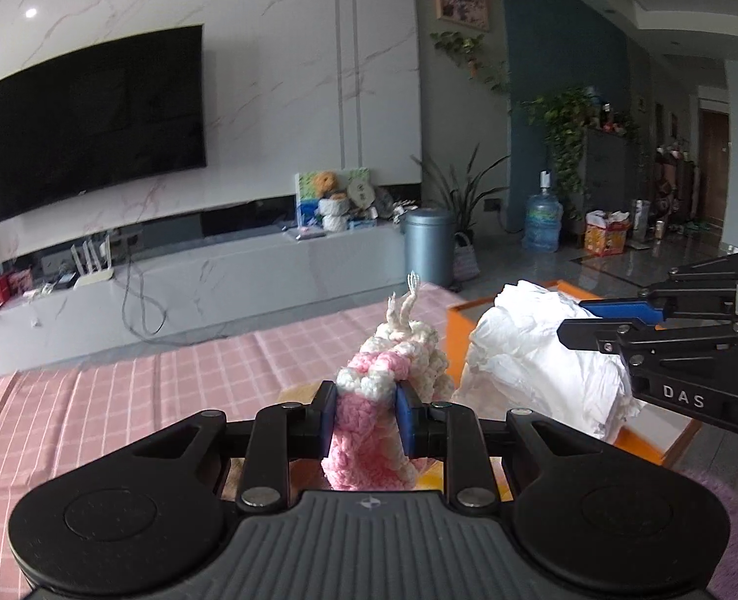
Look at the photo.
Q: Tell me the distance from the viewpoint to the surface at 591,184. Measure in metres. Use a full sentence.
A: The distance between the lens and the surface at 591,184 is 2.375 m.
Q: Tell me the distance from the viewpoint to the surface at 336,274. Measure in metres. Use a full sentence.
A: The distance between the lens and the surface at 336,274 is 1.751 m.
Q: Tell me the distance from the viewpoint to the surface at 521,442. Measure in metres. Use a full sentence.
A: The distance between the lens and the surface at 521,442 is 0.079 m.
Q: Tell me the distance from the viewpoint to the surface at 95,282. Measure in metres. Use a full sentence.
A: The distance between the lens and the surface at 95,282 is 1.227 m.
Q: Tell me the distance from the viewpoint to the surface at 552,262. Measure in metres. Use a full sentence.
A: The distance between the lens and the surface at 552,262 is 2.245 m.
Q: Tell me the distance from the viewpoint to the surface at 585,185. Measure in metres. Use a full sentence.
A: The distance between the lens and the surface at 585,185 is 2.346 m.
